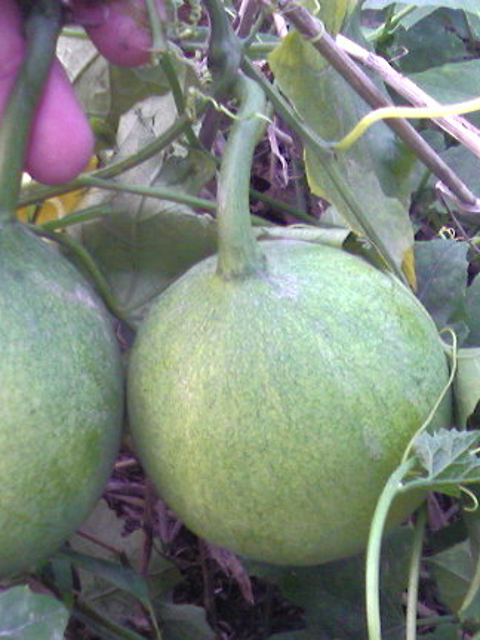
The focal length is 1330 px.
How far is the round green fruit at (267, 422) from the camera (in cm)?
28.0
